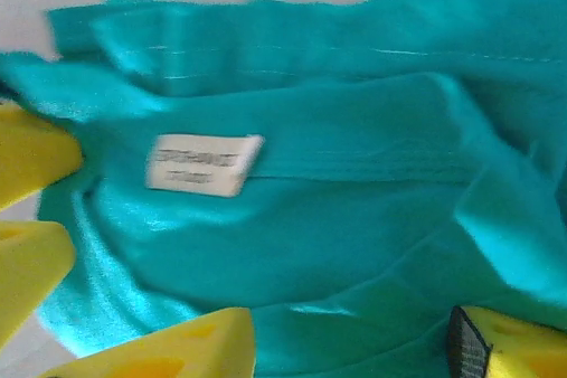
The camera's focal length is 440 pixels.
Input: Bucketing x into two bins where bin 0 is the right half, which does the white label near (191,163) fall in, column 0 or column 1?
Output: column 1
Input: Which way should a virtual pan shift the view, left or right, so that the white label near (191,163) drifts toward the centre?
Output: left
